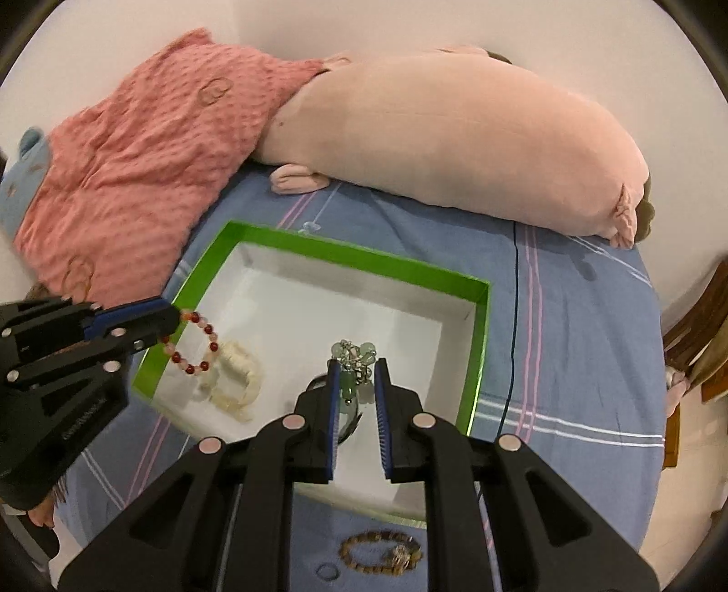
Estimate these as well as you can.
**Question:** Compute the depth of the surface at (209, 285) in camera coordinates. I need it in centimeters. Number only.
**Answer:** 27.4

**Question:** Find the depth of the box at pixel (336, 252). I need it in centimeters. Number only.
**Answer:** 26.5

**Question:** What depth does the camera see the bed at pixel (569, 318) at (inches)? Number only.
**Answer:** 11.3

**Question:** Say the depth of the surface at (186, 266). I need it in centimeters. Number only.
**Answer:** 32.8

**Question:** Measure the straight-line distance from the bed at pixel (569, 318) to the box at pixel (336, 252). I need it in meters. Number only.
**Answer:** 0.302

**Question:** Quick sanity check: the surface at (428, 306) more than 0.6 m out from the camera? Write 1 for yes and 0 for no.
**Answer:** 0

